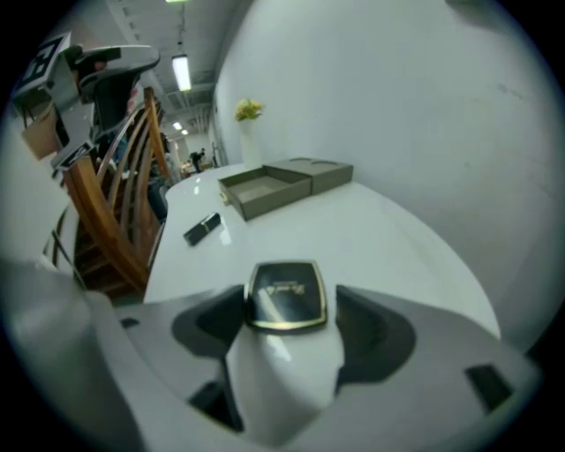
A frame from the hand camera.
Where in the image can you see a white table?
(380, 234)
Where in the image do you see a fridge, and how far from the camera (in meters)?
I can't answer that: there isn't a fridge in the photo.
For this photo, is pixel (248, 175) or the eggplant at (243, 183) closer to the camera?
I can't spot any eggplant.
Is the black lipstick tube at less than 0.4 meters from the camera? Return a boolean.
true
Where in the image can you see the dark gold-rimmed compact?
(284, 292)
